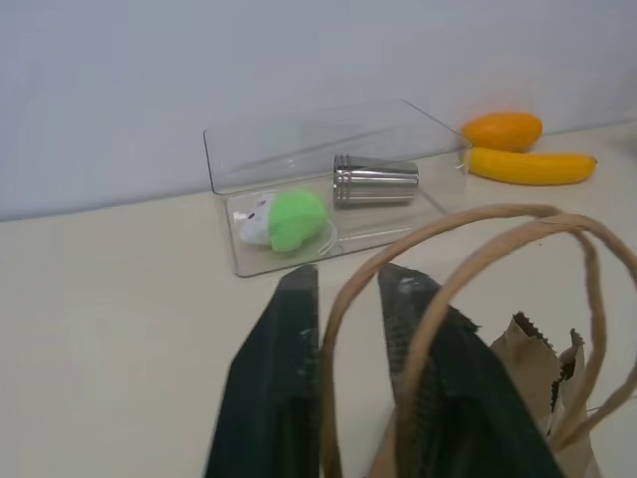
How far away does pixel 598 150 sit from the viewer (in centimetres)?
55.2

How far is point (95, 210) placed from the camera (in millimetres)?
499

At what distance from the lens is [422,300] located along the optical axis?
74mm

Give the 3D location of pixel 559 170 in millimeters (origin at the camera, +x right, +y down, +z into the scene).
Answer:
(294, -87, 473)

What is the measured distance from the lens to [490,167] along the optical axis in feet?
1.63

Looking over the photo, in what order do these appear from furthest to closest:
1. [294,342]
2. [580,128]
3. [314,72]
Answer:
1. [580,128]
2. [314,72]
3. [294,342]

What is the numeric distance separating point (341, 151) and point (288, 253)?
203mm

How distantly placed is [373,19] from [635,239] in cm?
36.0

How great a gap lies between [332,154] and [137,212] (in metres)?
0.26

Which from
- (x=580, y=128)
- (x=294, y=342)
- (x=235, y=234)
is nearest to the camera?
(x=294, y=342)

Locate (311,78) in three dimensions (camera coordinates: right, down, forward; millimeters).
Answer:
(-8, -199, 473)

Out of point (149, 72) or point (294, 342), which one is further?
point (149, 72)

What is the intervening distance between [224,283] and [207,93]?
0.23 metres

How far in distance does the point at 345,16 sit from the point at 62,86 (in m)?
0.32

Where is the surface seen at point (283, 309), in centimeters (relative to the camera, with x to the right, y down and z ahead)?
(-0.7, 1.3, 7.5)

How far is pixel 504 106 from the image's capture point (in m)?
0.56

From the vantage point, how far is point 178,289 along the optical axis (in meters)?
0.37

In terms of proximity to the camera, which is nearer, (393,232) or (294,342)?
(294,342)

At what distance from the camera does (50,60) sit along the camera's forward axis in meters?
0.41

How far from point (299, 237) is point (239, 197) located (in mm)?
72

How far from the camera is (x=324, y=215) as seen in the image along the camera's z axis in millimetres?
401

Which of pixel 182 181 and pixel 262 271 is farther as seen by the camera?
pixel 182 181

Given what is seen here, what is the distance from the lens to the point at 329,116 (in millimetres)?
505
